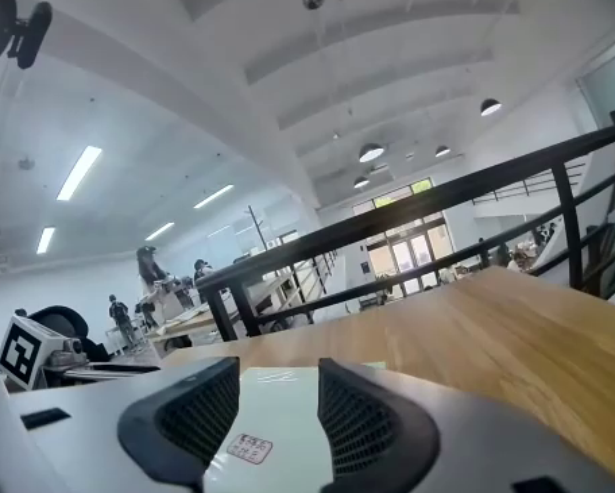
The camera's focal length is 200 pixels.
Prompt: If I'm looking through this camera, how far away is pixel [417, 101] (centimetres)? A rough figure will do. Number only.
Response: 484

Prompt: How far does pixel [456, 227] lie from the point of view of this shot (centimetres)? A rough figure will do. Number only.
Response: 720

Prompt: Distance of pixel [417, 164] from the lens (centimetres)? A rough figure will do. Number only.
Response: 689

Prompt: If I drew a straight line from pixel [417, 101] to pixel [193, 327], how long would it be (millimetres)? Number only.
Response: 7013

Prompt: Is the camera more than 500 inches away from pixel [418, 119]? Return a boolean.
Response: false

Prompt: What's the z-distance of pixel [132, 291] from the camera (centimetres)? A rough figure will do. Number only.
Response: 528

